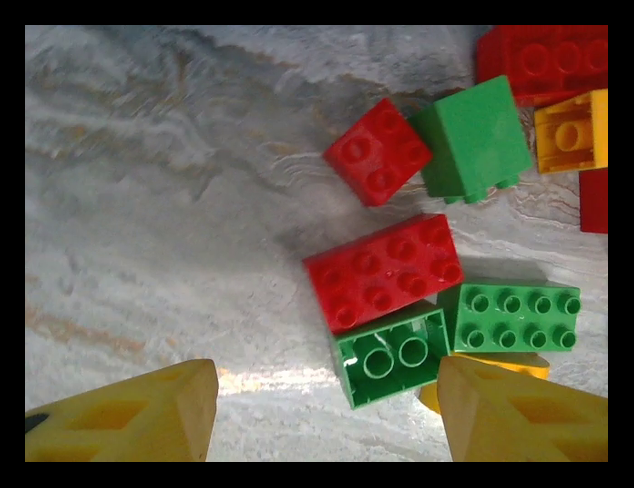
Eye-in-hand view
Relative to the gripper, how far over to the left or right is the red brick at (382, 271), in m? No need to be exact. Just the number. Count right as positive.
0.02
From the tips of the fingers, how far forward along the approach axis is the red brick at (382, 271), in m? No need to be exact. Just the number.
0.06
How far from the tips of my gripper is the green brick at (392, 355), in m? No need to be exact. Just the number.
0.07
